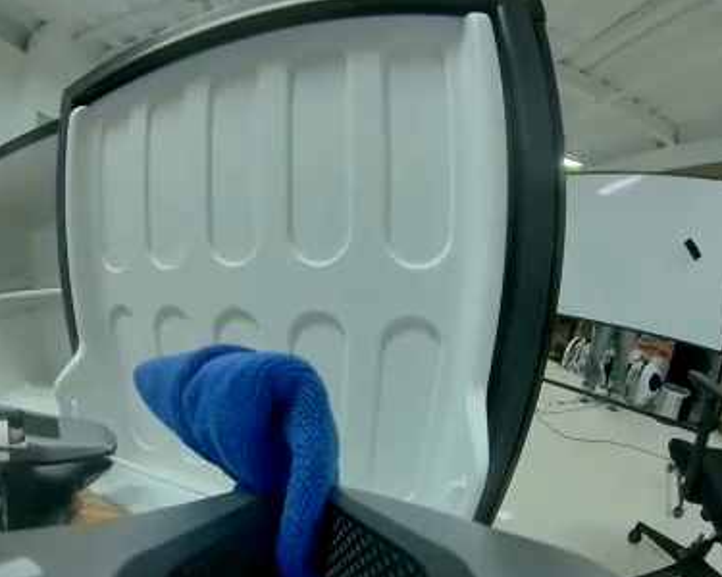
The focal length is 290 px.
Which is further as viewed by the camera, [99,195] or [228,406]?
[99,195]

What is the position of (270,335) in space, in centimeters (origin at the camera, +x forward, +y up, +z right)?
(19.1, -3.2, -6.2)

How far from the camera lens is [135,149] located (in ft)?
0.623

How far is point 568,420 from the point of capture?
78.30 inches

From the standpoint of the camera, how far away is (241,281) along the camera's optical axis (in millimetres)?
190

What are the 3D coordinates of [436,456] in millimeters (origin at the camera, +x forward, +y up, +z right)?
(181, -114, 56)

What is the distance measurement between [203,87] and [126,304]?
0.187m

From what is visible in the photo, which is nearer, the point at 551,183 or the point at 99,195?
the point at 551,183

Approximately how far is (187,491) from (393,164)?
0.316 m

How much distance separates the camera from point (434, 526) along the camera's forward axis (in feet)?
0.206

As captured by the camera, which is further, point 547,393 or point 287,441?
point 547,393

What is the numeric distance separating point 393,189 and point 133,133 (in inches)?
8.43

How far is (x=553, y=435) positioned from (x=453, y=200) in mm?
2353

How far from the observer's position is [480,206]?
16.4cm

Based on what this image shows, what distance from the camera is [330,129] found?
0.583ft

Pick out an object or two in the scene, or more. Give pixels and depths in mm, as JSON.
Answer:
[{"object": "cloth", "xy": [245, 416], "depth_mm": 72}]

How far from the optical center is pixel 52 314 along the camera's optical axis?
423 millimetres

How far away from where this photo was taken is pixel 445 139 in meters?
0.172
